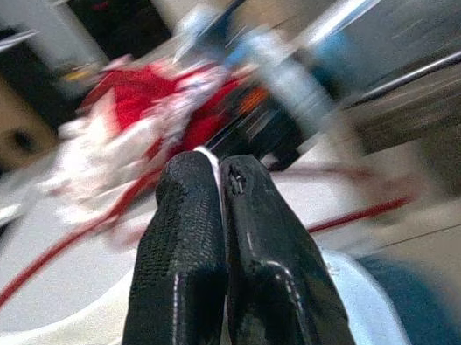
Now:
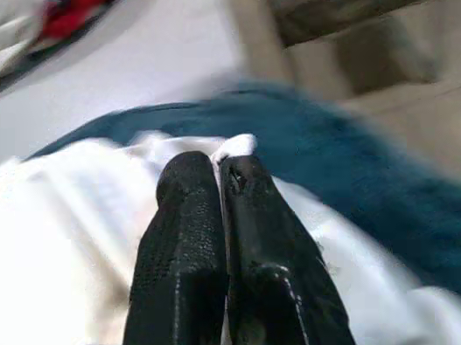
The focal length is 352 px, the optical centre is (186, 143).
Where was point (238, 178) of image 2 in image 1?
on the gripper
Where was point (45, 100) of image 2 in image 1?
hidden
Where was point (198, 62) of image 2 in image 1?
[309, 209]
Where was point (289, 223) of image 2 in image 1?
on the gripper
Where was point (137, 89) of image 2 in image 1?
hidden
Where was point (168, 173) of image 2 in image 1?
on the gripper
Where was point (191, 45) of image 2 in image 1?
[299, 192]
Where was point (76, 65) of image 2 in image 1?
hidden
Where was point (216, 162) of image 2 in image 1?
on the gripper
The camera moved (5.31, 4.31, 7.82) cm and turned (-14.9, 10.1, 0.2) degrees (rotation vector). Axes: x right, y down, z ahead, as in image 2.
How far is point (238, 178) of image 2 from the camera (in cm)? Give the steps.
Match in image 1: it moves with the camera, so can't triangulate
Estimated depth ≈ 7.9 cm
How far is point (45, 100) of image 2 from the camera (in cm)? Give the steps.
Match in image 1: hidden, so can't triangulate
Estimated depth ≈ 40.6 cm
